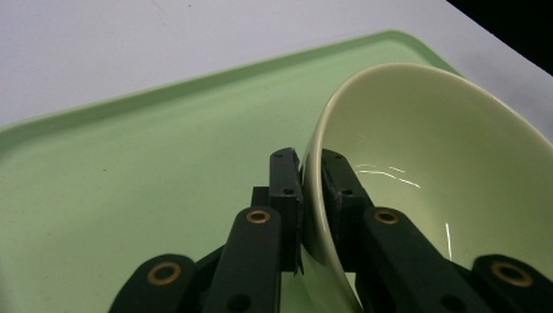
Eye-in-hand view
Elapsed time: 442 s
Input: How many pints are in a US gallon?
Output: There are 8 pints in a US gallon.
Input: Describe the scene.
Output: A black robotic gripper is holding the rim of a glossy, pale bowl, with one finger inside and one outside. A light green tray lies beneath it on a pale surface. The top right corner of the view is dark.
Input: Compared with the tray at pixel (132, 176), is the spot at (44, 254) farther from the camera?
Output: no
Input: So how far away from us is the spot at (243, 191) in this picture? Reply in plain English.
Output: The distance between the lens and the spot at (243, 191) is 161 millimetres.
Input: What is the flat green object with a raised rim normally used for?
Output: Carrying or holding items
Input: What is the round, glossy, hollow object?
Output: A bowl
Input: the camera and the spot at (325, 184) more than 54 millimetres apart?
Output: yes
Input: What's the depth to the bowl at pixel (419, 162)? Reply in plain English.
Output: The distance between the lens and the bowl at pixel (419, 162) is 168 millimetres.
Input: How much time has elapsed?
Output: 442 seconds
